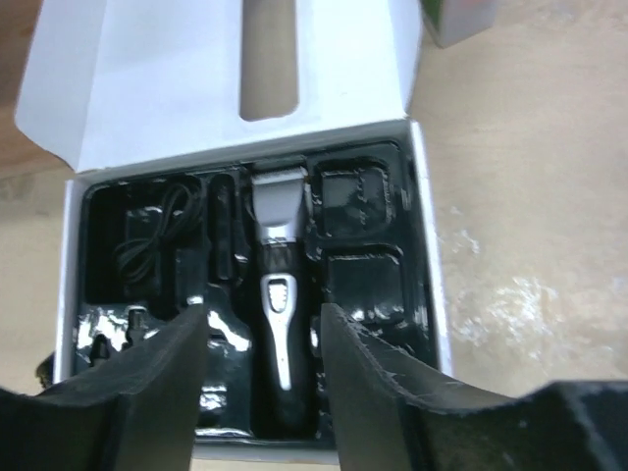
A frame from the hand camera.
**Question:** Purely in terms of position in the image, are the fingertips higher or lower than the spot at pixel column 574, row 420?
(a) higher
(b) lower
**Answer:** a

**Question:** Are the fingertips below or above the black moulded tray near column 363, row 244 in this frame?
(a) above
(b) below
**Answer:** b

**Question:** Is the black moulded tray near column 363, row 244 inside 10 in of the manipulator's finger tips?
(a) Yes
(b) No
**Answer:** a

